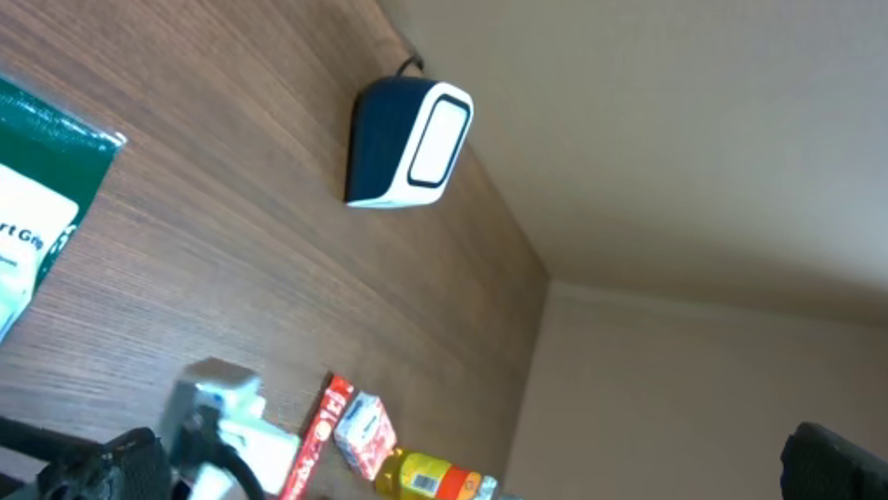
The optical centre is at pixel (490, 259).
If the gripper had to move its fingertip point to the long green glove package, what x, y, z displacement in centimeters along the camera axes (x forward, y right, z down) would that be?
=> (16.8, -21.9, -8.0)
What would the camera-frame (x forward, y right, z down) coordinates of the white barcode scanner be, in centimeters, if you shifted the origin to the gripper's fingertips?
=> (36.9, -6.2, -15.4)
